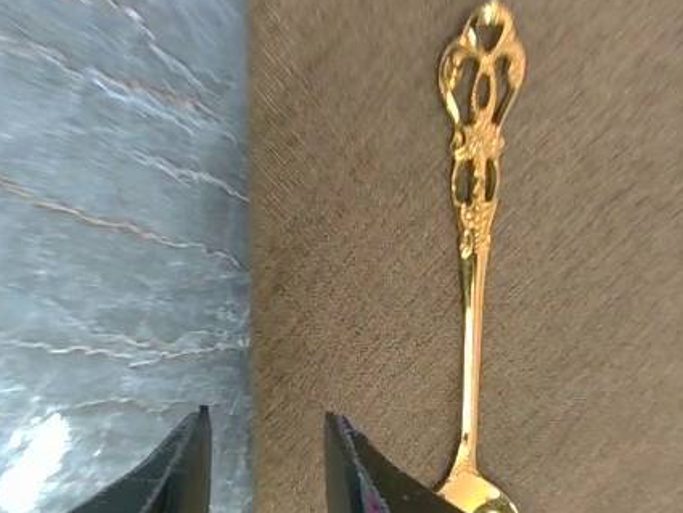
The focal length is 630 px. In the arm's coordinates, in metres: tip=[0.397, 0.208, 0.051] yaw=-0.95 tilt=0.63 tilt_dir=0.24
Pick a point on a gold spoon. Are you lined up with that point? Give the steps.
Gold spoon: pixel (482, 63)
Going straight down, the gripper lands at: (235, 379)
Gap right in the image ≈ 0.067 m
Gap up in the image ≈ 0.085 m
Image right, in the arm's axes = (cos(yaw), sin(yaw)) = (cos(-0.95), sin(-0.95)) = (0.582, -0.813)
Image up, in the arm's axes = (-sin(yaw), cos(yaw)) = (0.813, 0.582)
Move = gap right × image right + gap up × image up = 0.067 × (0.582, -0.813) + 0.085 × (0.813, 0.582) = (0.108, -0.005) m
New position = tip + move = (0.397, 0.208) + (0.108, -0.005) = (0.505, 0.203) m
Length of the move = √(0.108² + (-0.005)²) = 0.108 m
Lined up (within 0.02 m)? 0.108 ≥ 0.02, so no
